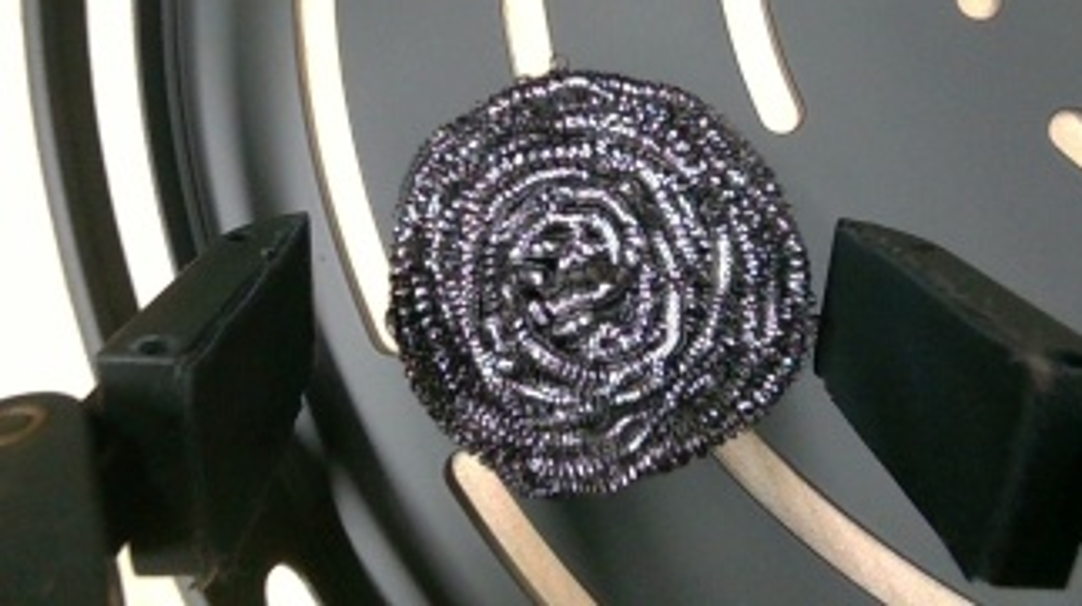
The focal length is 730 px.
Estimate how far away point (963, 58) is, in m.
0.128
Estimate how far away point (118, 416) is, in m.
0.065
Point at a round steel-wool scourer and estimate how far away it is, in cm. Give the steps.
Location: (601, 319)
Opposite edges: (406, 371), (774, 187)
Apparent size = sqrt((774 - 406)**2 + (371 - 187)**2) = 411 px
Actual size ~ 5.3 cm
Depth = focal length * actual size / apparent size = 730 * 5.3 / 411 = 9.4 cm
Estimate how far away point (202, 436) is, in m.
0.067
